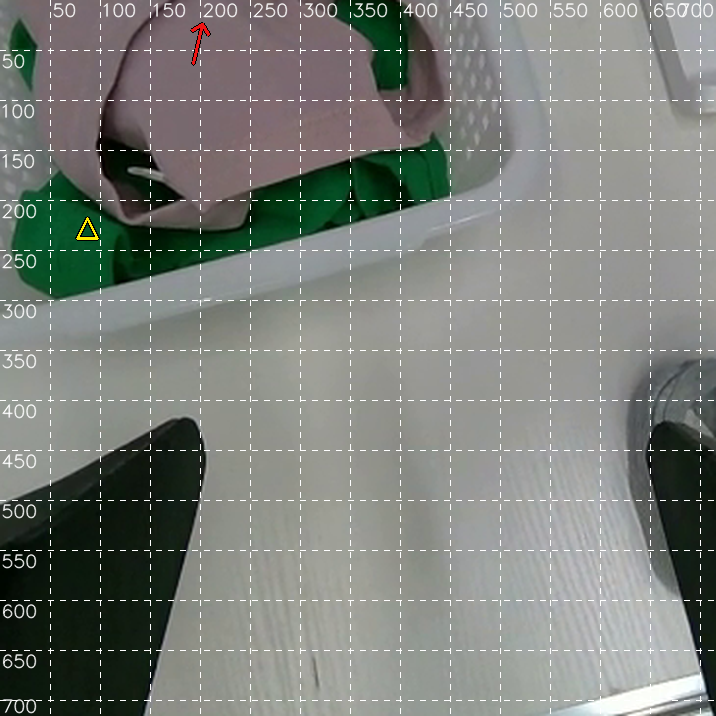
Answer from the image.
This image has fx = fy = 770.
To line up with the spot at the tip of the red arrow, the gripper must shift left.
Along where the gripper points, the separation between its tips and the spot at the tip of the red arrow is 23.1 cm.
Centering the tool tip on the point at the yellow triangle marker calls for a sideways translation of 15.1 cm left.
